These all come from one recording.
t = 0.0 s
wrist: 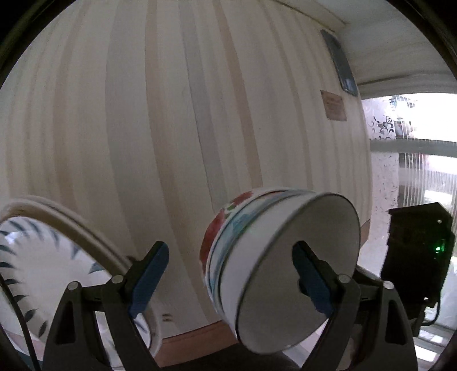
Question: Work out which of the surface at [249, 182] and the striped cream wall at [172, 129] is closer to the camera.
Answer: The striped cream wall at [172, 129].

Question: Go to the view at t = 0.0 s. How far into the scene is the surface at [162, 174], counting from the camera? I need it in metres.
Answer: About 0.150m.

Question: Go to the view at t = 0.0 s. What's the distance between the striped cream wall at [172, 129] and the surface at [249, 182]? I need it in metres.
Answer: About 0.099m.

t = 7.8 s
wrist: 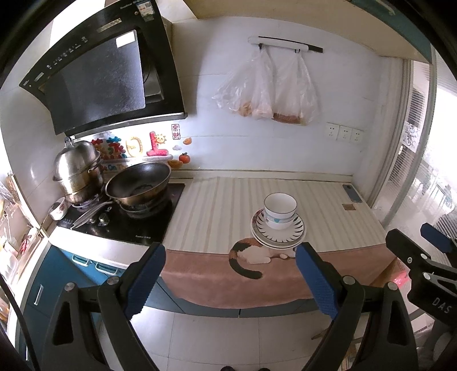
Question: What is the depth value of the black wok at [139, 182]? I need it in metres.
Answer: About 0.759m.

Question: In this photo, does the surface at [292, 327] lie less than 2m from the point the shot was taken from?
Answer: Yes.

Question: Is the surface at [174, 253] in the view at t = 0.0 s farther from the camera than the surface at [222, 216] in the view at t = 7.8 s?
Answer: No.

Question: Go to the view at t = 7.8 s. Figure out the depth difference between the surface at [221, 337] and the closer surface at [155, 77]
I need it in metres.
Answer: About 0.346m.

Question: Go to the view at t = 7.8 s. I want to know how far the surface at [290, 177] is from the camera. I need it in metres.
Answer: About 0.928m.

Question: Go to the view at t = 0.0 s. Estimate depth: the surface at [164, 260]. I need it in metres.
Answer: About 0.103m.

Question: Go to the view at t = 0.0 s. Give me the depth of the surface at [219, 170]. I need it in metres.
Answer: About 0.174m.

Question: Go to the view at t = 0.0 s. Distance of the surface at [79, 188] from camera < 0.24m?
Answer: Yes.

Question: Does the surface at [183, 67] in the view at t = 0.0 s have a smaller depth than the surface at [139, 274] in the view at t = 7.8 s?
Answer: No.

